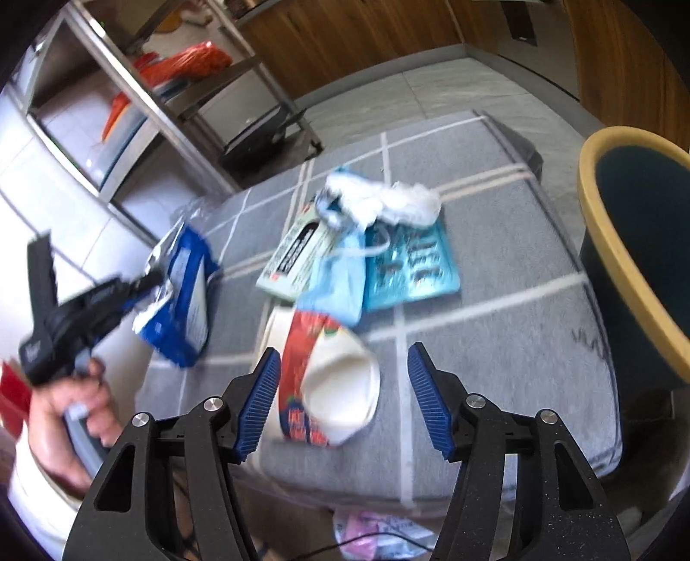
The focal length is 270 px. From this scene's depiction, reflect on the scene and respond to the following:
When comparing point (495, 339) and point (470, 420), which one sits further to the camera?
point (495, 339)

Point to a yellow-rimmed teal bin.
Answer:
(625, 258)

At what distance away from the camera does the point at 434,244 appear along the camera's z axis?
0.186 m

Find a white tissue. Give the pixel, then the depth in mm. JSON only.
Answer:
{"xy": [388, 200], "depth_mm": 184}

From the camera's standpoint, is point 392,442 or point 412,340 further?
point 412,340

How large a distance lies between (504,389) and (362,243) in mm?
140

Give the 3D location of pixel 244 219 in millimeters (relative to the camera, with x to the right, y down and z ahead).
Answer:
(-155, -99, 374)

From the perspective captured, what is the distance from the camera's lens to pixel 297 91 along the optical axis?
1.304 m

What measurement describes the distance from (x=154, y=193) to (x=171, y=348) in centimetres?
67.7

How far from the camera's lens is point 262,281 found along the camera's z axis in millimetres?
244

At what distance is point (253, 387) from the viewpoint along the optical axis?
8.6 cm

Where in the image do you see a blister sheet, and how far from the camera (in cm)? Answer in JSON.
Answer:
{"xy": [410, 268], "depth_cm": 18.3}

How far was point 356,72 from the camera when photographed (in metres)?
1.178

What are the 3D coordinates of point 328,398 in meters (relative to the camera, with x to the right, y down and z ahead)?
(-0.010, 0.063, 0.139)

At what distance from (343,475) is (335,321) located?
0.330 ft

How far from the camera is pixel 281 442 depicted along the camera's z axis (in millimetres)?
163

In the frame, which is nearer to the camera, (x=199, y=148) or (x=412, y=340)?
(x=412, y=340)

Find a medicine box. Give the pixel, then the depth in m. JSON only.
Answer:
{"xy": [293, 255], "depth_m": 0.241}

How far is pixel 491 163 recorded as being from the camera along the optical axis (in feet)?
0.687

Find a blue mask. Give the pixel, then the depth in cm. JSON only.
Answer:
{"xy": [337, 284], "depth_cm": 18.4}

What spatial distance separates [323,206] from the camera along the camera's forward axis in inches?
7.78

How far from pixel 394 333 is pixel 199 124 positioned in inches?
42.48
